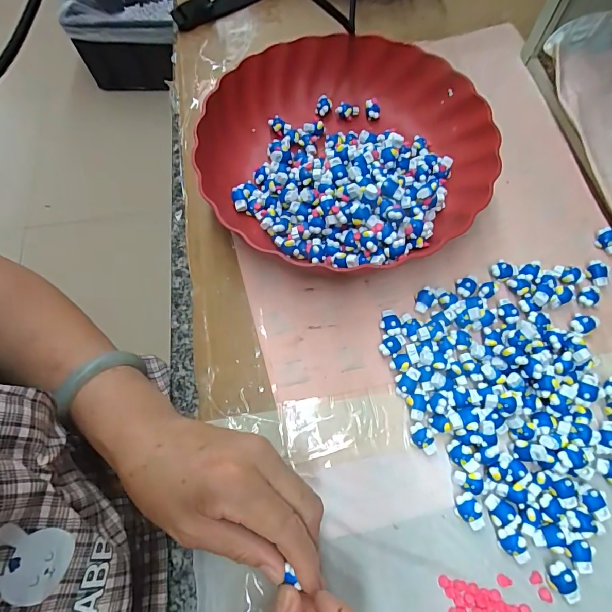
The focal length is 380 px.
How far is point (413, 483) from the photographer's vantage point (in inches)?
10.12

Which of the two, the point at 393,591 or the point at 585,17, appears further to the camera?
the point at 585,17

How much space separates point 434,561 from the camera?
23.7 centimetres

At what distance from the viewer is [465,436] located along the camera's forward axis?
0.841 ft

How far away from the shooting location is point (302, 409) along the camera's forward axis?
27.7 centimetres

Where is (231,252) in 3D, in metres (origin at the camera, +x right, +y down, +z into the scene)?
(-0.065, -0.046, 0.336)

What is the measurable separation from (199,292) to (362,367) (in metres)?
0.15

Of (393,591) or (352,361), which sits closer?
(393,591)

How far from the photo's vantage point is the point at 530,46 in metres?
0.42

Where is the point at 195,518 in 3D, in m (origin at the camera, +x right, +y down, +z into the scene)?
(-0.059, 0.114, 0.200)

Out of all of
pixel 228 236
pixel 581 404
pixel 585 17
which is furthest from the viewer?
pixel 585 17

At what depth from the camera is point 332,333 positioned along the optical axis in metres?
0.30

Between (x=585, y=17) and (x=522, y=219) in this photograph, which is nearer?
(x=522, y=219)

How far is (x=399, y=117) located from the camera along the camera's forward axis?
39.5 centimetres

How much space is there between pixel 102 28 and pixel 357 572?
5.972 feet

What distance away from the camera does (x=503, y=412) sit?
10.28 inches

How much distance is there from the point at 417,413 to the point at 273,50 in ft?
1.18

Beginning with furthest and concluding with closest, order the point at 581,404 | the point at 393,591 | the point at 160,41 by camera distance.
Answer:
the point at 160,41, the point at 581,404, the point at 393,591

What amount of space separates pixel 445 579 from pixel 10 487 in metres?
0.25

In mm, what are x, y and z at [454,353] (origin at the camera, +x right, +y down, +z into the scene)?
(110, 36, 286)

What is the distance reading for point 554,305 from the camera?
0.999 ft

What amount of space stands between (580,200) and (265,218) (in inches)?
11.14

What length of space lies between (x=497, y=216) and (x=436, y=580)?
0.29 metres
